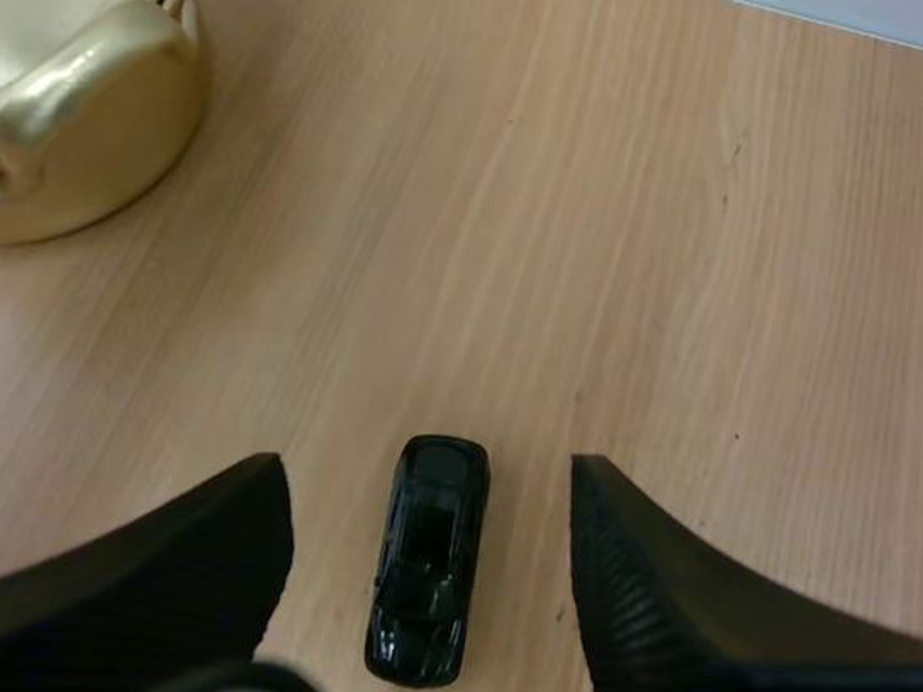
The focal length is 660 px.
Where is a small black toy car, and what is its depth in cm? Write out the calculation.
Position in the image: (428, 560)
Edge pixels: (381, 554), (476, 569)
Span in pixels = √((476 - 381)² + (569 - 554)²) = 96 px
True span ≈ 2.7 cm
Distance from the camera = focal length · true span / span in pixels = 660 · 2.7 / 96 = 18.6 cm
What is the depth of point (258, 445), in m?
0.208
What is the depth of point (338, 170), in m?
0.243
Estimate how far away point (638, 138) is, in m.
0.251
